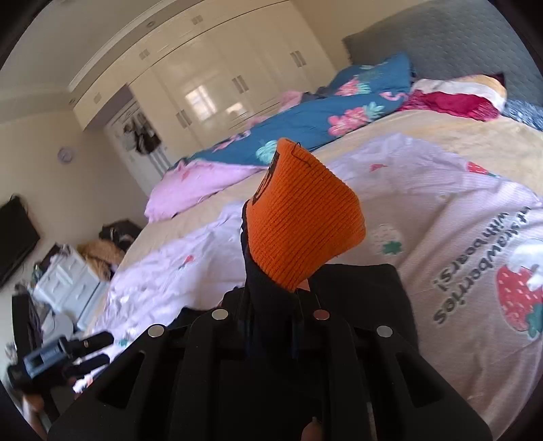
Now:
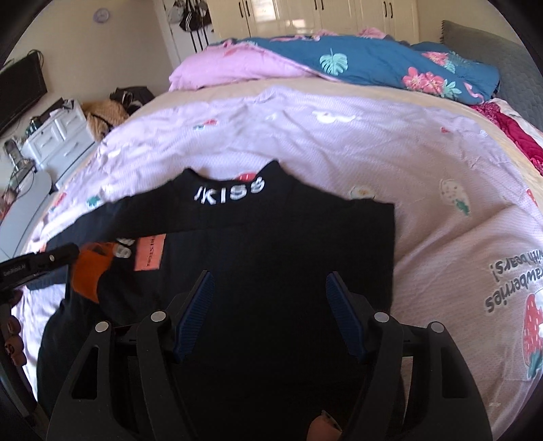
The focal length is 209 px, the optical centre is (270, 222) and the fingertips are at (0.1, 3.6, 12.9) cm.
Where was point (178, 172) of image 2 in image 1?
[178, 311]
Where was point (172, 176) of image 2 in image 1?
[176, 314]
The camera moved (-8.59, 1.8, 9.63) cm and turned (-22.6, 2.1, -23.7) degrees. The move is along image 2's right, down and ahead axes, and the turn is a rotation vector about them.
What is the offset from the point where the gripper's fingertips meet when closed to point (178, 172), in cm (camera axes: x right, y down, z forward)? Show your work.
In image 1: (178, 311)
Lens distortion: too large to triangulate
Depth ≈ 30.8 cm
Right of the camera ≈ -14.9 cm
Down from the camera ≈ -8.2 cm
Offset = (right, down, depth) - fingertips = (-14.9, -8.2, 30.8) - (0.1, 3.6, 12.9) = (-15.0, -11.8, 17.9) cm
Would closing now pinch that exact spot? no
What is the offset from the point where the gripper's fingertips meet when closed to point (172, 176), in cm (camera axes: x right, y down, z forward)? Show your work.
In image 1: (176, 314)
Lens distortion: too large to triangulate
Depth ≈ 30.5 cm
Right of the camera ≈ -15.7 cm
Down from the camera ≈ -7.5 cm
Offset = (right, down, depth) - fingertips = (-15.7, -7.5, 30.5) - (0.1, 3.6, 12.9) = (-15.8, -11.1, 17.6) cm
Would closing now pinch that exact spot? no
